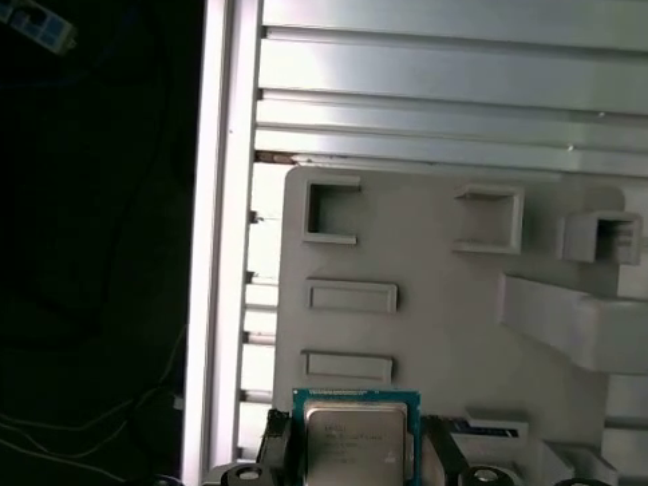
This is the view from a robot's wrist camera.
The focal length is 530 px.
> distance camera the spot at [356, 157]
About 349 millimeters.
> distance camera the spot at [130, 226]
About 1196 millimeters.
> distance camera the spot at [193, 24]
About 1186 millimeters.
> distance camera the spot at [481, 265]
About 337 millimeters.
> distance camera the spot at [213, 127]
About 349 millimeters.
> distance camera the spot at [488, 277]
About 337 millimeters.
